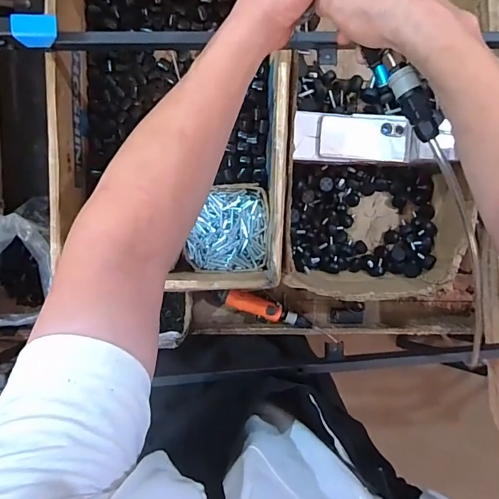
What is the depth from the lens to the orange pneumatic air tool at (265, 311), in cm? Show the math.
Edges: (219, 293), (312, 324)
True size across the line of sight ≈ 19.8 cm
Size in pixels = √((312 − 219)² + (324 − 293)²) = 98 px
Focal length ≈ 420 px
Distance from the camera = focal length × true size ÷ size in pixels = 420 × 19.8 ÷ 98 = 84.9 cm
